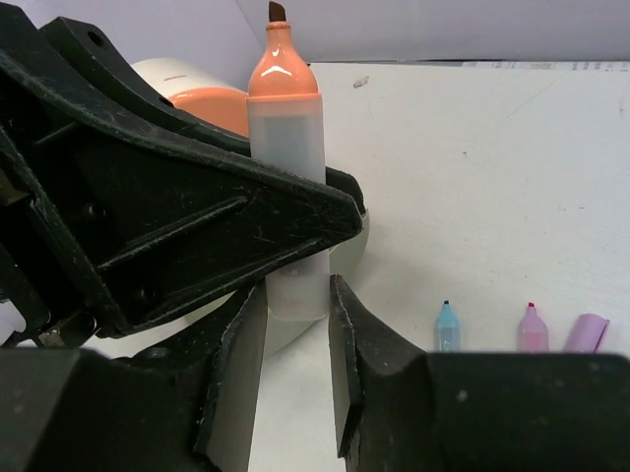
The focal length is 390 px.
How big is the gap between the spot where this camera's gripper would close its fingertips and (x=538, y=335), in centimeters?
28.4

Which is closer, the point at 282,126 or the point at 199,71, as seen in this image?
the point at 282,126

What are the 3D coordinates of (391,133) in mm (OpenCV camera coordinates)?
(113, -161, 572)

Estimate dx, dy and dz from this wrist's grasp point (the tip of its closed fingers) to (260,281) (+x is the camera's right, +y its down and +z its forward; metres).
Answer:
(-0.013, -0.003, -0.016)

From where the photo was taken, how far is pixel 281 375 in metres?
0.428

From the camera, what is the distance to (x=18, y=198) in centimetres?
10.5

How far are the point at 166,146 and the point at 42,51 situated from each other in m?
0.042

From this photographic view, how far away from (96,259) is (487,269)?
1.241 ft

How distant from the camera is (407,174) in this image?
0.516 metres

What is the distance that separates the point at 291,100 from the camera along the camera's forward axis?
112mm

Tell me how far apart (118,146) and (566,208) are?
1.426ft

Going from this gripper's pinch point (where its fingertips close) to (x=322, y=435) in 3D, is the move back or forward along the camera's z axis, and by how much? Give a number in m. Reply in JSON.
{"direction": "forward", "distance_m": 0.226}

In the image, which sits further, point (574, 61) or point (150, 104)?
point (574, 61)

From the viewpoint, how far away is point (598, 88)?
46.8 centimetres

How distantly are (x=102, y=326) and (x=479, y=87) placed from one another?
586mm

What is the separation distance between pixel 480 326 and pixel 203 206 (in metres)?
0.334

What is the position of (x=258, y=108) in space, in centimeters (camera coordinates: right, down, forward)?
(-1.7, -4.0, 11.5)

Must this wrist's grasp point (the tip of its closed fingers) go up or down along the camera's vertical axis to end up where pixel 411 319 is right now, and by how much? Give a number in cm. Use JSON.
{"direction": "down", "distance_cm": 6.5}

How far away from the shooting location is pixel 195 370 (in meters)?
0.062

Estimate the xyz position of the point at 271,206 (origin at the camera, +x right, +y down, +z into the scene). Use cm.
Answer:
(-1.3, -1.1, 11.6)

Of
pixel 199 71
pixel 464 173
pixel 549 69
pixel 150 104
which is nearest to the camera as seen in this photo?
pixel 150 104

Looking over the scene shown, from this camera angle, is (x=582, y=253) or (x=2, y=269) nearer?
(x=2, y=269)

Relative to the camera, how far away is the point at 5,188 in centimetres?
10.4

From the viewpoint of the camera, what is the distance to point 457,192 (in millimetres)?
468

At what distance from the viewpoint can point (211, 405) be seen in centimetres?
6.6

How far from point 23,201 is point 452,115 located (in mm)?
543

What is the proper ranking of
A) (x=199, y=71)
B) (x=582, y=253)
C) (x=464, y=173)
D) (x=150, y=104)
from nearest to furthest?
(x=150, y=104)
(x=582, y=253)
(x=199, y=71)
(x=464, y=173)
